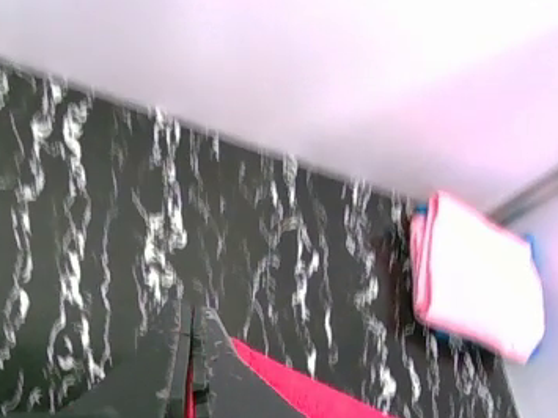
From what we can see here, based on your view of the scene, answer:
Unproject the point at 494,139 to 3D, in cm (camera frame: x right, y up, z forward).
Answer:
(33.1, 10.7, 100.6)

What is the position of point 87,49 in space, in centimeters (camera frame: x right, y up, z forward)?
(-24.7, 20.5, 77.4)

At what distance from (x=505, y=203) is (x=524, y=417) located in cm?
37.4

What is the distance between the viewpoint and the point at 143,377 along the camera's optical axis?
0.094 meters

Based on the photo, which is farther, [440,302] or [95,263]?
[440,302]

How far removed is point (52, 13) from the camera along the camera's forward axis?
724 millimetres

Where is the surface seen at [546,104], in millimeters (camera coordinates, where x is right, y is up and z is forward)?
(386, 151, 953)

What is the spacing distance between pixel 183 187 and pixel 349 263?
11.05 inches

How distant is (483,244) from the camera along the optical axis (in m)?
1.013

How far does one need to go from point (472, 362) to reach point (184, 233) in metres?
0.502

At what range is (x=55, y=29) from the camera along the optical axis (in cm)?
74.1

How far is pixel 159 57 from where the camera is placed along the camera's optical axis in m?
0.797

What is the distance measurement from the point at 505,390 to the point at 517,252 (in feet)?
0.739

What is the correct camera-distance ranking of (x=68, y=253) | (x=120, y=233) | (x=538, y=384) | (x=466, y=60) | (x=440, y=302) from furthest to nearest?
(x=538, y=384), (x=440, y=302), (x=466, y=60), (x=120, y=233), (x=68, y=253)

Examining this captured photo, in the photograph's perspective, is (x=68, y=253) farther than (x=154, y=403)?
Yes

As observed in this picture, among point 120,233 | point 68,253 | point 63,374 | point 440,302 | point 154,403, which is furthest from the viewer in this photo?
point 440,302

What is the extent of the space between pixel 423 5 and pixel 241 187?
0.333m

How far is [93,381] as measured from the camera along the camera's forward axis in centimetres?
8.9

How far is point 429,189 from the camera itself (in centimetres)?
110.4

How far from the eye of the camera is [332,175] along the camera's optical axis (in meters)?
1.029

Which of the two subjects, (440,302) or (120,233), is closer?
(120,233)

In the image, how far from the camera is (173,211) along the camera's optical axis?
793 millimetres

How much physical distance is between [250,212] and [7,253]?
0.353 meters
